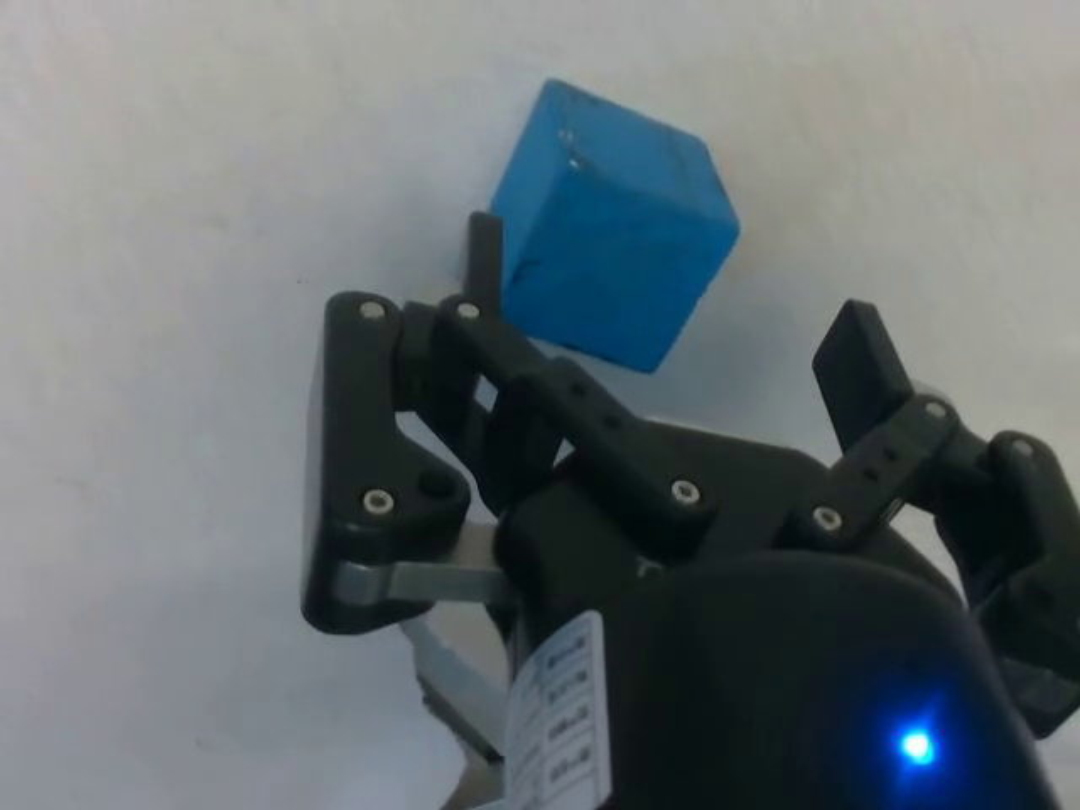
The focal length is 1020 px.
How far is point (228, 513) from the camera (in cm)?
36.9
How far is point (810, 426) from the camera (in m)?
0.362
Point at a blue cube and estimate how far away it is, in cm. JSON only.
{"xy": [613, 203], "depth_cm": 24.0}
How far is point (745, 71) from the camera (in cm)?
27.6
